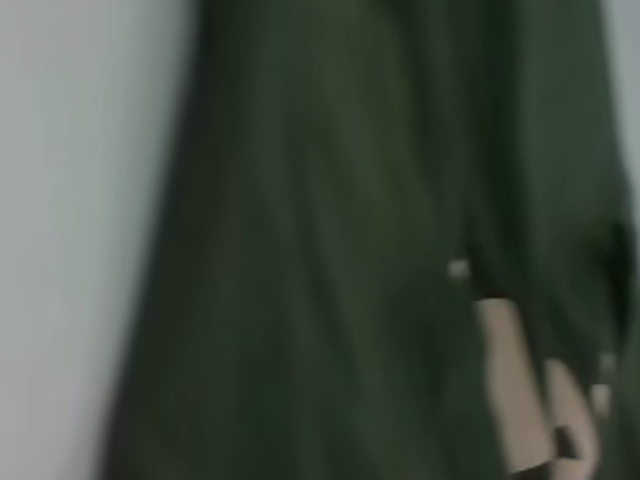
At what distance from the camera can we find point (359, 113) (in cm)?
36.7

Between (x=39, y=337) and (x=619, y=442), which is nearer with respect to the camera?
(x=39, y=337)

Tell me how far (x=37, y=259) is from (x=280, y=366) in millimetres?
63

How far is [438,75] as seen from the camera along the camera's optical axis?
0.423 m

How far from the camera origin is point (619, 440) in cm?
52.2

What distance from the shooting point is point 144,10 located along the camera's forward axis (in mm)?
287

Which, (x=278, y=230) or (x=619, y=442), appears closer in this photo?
(x=278, y=230)

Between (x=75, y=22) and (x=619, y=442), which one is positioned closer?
(x=75, y=22)

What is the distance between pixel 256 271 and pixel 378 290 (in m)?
0.079

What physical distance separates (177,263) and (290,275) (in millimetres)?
33

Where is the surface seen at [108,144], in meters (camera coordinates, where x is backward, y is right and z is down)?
(-0.264, -0.038, -0.017)

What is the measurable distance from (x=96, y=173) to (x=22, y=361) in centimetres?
4.5

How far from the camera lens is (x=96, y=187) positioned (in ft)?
0.844

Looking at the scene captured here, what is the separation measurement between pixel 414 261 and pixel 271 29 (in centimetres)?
9.3

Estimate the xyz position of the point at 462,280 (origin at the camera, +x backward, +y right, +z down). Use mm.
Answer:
(-388, 38, 11)

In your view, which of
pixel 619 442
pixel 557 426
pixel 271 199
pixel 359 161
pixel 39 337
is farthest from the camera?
pixel 619 442

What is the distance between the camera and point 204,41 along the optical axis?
11.96 inches

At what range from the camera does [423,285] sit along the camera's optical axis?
1.236 ft

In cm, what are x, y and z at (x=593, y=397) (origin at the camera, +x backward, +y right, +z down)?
(-46.9, 8.8, 5.1)

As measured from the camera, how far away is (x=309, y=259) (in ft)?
1.023

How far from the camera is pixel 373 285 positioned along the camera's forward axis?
0.355 m

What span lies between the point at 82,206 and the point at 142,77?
3.9 cm

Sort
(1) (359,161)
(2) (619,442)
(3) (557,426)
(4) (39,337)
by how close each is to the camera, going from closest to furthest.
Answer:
(4) (39,337)
(1) (359,161)
(3) (557,426)
(2) (619,442)
